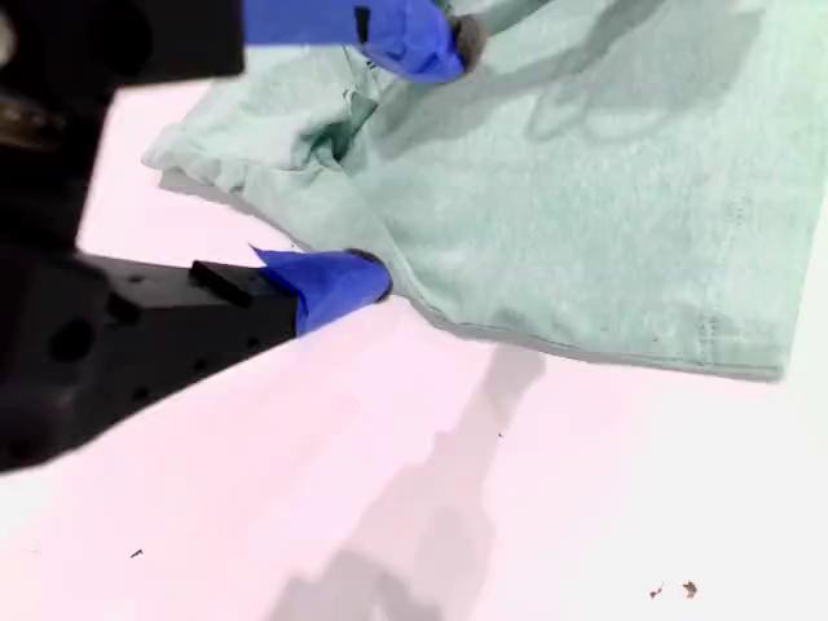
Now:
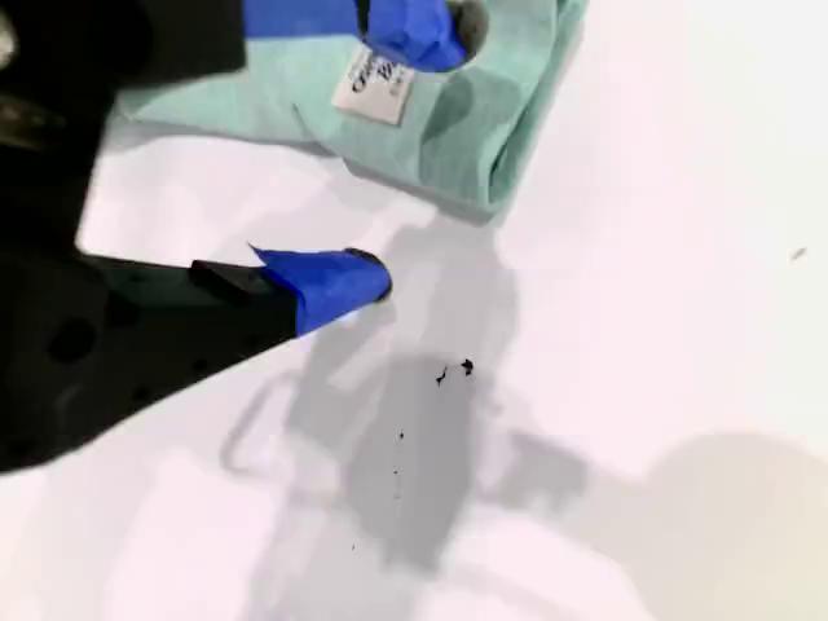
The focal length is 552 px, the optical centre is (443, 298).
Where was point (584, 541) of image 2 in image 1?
out of view
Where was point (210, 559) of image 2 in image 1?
out of view
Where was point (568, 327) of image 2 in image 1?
out of view
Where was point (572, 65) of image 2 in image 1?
out of view
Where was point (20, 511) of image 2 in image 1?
[111, 574]
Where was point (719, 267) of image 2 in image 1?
out of view
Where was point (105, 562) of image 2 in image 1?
out of view
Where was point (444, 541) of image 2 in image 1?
out of view
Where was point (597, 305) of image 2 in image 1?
out of view
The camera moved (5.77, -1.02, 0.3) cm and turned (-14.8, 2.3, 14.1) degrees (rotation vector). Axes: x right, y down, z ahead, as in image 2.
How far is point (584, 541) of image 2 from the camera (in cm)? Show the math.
In image 1: out of view, so can't triangulate
Depth by eye ≈ 11.1 cm
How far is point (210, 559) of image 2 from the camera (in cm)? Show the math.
In image 1: out of view, so can't triangulate
Depth by eye ≈ 16.0 cm
